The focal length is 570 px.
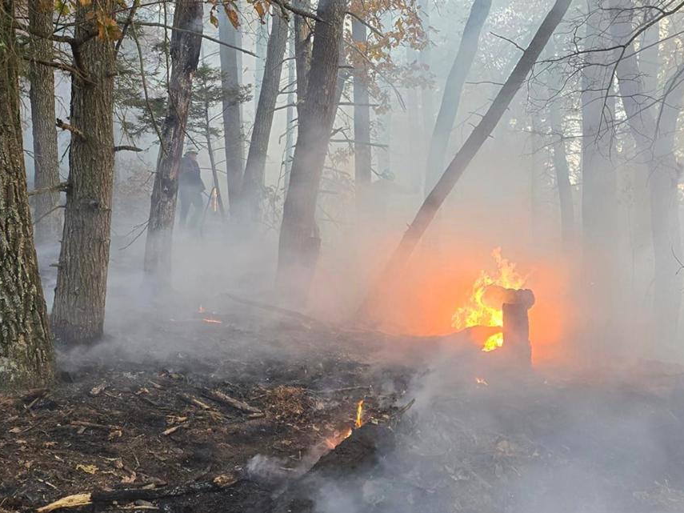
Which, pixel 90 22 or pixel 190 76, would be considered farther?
pixel 190 76

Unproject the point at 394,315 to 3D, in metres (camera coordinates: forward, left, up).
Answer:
(12.39, -1.12, -1.27)

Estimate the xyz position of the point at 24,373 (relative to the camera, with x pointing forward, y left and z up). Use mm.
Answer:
(4507, 2586, -951)

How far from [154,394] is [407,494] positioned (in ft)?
8.25

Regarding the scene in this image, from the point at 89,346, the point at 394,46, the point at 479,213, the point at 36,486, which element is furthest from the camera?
the point at 479,213

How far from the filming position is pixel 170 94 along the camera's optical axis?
6.55m

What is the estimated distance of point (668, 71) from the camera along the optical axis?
833 inches

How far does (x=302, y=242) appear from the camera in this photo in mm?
9633

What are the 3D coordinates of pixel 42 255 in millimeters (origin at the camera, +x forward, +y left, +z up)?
(10418, 5619, 15)

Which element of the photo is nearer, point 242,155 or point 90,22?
point 90,22

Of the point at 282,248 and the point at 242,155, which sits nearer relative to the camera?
the point at 282,248

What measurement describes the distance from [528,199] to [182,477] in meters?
31.3

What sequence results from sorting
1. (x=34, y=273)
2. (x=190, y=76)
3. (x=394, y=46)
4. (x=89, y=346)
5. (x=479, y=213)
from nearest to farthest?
(x=34, y=273)
(x=89, y=346)
(x=190, y=76)
(x=394, y=46)
(x=479, y=213)

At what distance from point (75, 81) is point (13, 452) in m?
3.33

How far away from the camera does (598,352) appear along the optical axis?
41.8 ft

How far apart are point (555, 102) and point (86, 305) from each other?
75.9 ft

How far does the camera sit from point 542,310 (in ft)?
48.7

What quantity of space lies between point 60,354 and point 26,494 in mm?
2612

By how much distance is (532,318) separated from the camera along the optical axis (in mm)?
14040

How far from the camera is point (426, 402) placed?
5674mm

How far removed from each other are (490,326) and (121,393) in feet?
15.2

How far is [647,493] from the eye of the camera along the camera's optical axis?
4.40 m

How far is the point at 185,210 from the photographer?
1531cm
